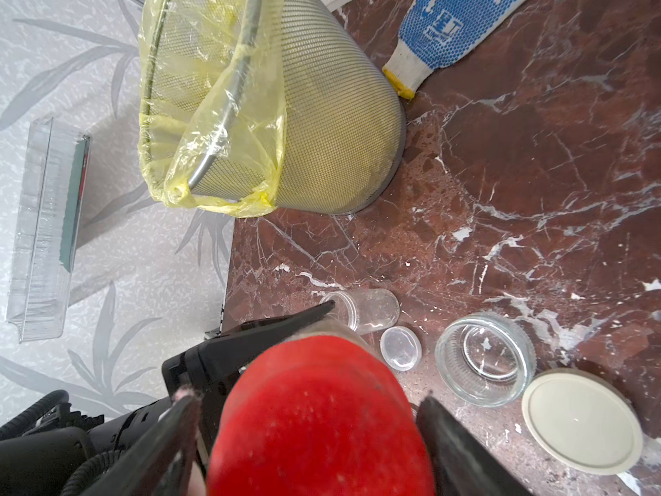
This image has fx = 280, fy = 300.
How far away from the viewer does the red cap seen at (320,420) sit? 0.067 metres
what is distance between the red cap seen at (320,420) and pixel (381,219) 0.387 metres
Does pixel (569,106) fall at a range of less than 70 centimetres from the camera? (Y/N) Y
